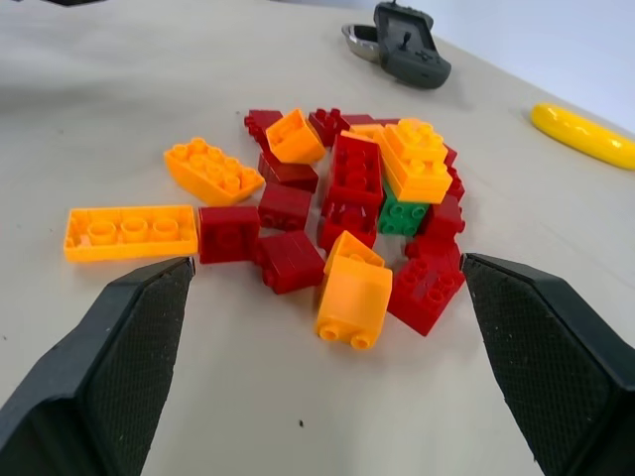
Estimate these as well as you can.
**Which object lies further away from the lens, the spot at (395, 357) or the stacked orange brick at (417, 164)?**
stacked orange brick at (417, 164)

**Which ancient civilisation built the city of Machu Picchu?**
Machu Picchu was built by the Inca in the 15th century.

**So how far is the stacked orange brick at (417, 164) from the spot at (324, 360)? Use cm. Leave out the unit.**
12.4

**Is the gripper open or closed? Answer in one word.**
Open

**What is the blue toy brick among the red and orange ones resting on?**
There is no blue brick there; the one that differs from the red and orange ones is green.

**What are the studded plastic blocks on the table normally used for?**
They are normally used as toys that children snap together to build things.

